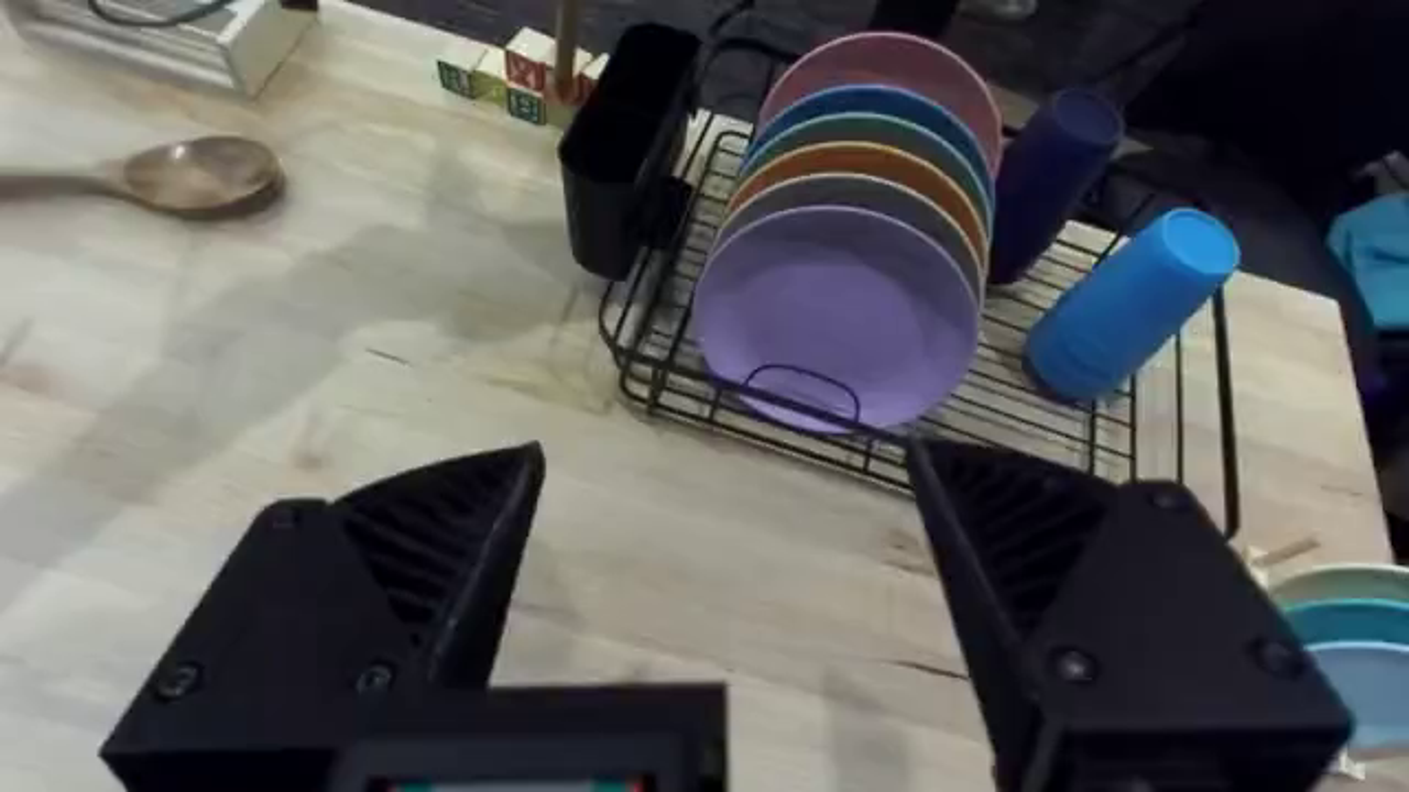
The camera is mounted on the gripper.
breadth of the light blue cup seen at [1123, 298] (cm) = 6.8
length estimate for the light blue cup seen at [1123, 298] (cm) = 15.8
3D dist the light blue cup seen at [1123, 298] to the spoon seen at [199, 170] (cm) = 64.2
